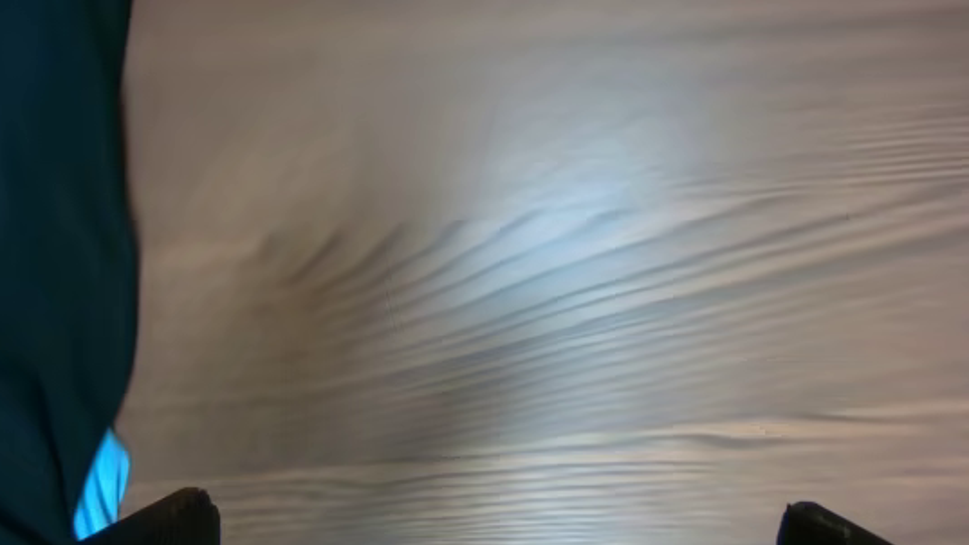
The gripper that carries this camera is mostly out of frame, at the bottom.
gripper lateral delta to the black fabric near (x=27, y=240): left 22 cm
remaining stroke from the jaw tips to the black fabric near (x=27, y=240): 18 cm
